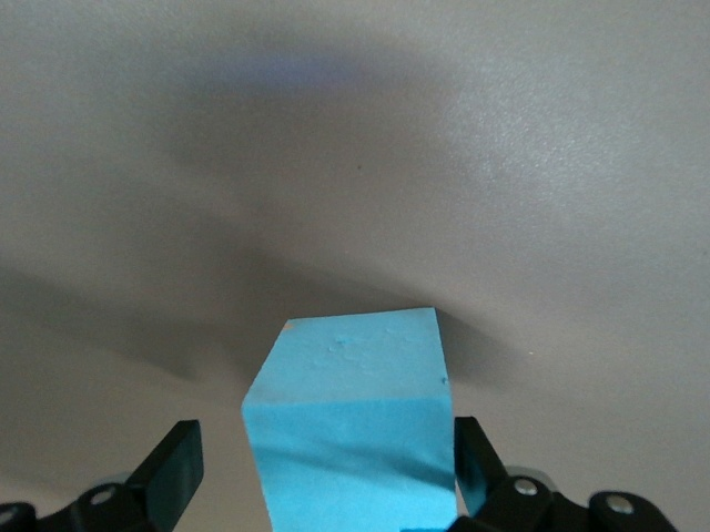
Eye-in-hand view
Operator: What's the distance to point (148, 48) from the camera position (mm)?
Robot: Point (148, 48) sits about 146 mm away.
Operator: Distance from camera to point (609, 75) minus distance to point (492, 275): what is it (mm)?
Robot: Close to -26 mm.
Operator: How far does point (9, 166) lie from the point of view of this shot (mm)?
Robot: Maybe 164 mm.
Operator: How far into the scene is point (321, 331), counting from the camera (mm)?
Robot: Approximately 164 mm.
